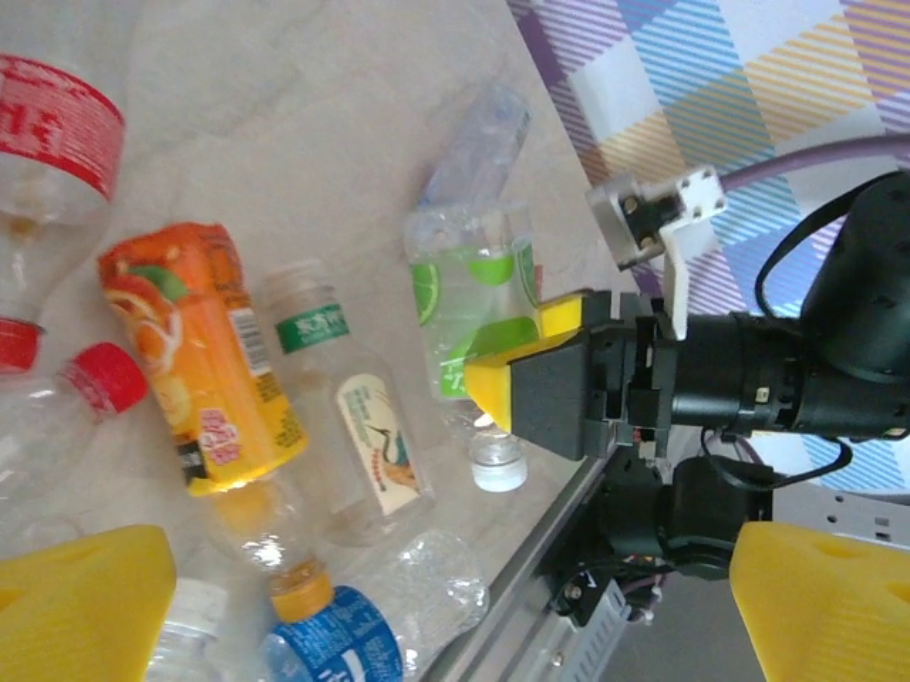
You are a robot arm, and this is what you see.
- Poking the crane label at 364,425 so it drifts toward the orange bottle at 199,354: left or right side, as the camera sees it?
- right
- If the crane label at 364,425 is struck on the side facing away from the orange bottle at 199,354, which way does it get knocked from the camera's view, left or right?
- left
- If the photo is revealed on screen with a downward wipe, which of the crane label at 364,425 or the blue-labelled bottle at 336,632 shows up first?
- the crane label
